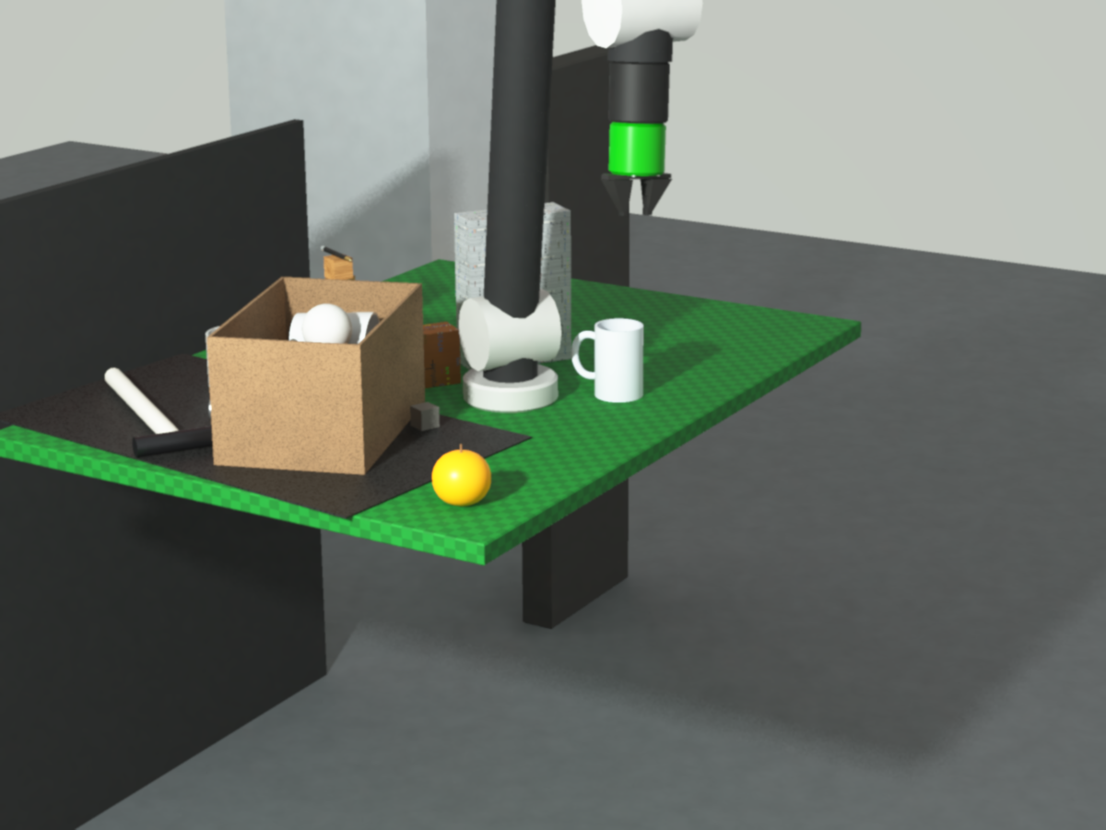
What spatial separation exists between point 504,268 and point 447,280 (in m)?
0.73

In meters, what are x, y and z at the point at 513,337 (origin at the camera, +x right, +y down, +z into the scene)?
(-0.053, -0.105, 3.062)

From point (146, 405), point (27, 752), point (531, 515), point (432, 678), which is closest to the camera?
point (531, 515)

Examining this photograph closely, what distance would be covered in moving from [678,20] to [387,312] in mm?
653

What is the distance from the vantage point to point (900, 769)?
3926 millimetres

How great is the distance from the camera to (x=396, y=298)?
307.9 centimetres

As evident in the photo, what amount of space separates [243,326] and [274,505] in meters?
0.29

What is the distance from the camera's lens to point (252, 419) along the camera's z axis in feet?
9.36

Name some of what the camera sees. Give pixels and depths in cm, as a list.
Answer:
- block [337, 267]: 326.8 cm
- ball [326, 325]: 294.5 cm

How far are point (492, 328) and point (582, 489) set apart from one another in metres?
0.34

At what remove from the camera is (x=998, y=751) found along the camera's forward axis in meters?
3.99

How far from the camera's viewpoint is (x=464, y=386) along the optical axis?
312.3 centimetres

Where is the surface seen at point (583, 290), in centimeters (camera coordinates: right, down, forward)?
(5.1, -20.5, 369.1)

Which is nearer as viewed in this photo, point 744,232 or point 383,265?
point 383,265

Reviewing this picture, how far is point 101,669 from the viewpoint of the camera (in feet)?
12.26

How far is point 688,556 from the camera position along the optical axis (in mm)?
4872

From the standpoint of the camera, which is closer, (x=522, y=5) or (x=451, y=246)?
(x=522, y=5)

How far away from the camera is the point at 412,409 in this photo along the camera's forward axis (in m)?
3.02
